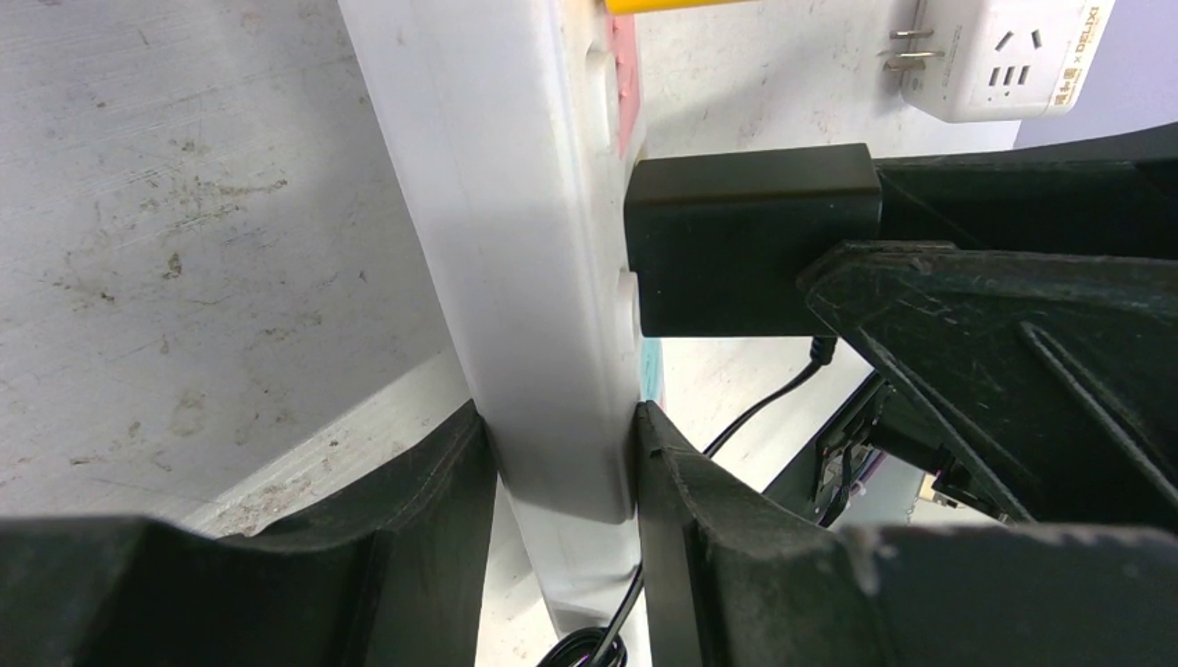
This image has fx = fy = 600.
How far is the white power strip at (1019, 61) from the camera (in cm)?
28.2
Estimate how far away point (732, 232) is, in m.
0.118
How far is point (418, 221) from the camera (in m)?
0.093
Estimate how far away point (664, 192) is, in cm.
11.9
